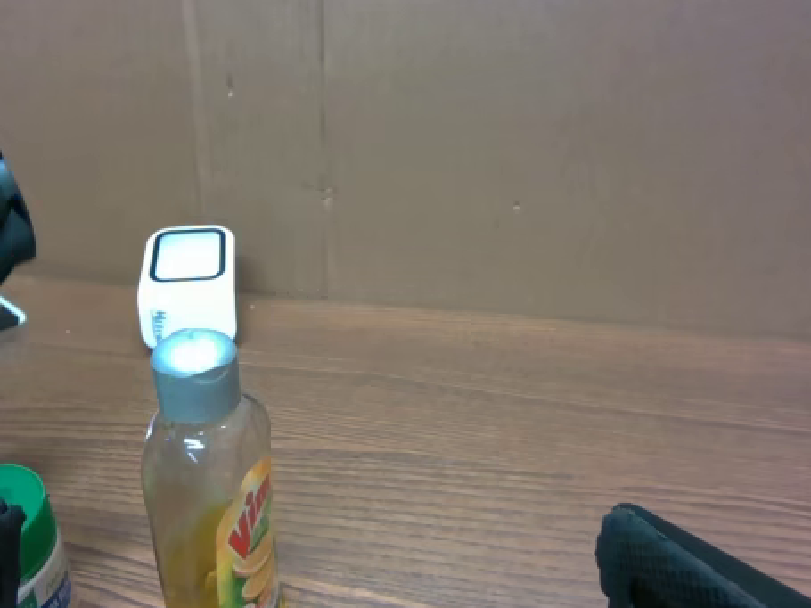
Would a 0.08 m advance of the TCP along its approach vector fall short of the bottle cap seen at 195,353? Yes or no?
yes
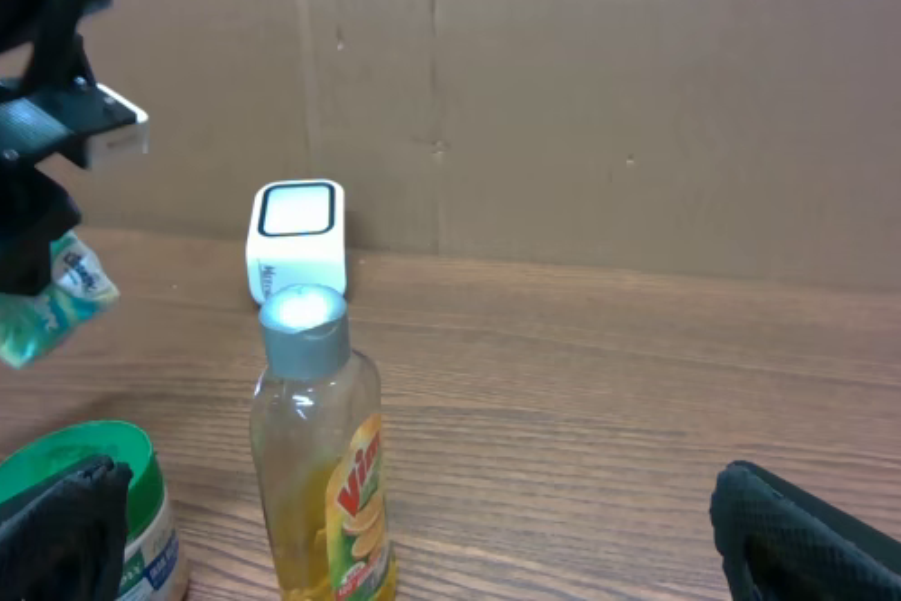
Would a 0.05 m advance of the TCP along its approach vector fall short of the bottle seen at 316,419? Yes or no?
yes
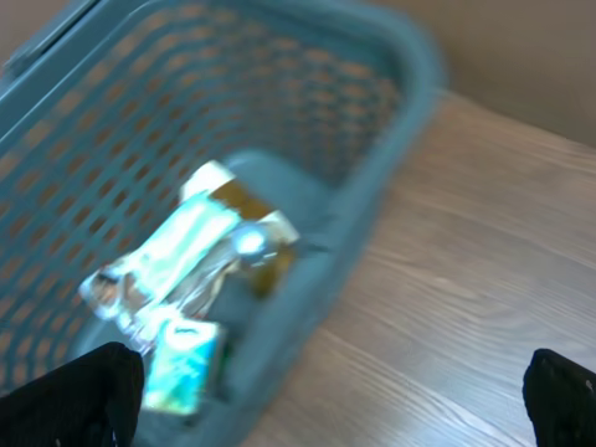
Would a 0.18 m advance of the TCP along its approach vector fall short of the basket seen at 279,87? Yes or no?
yes
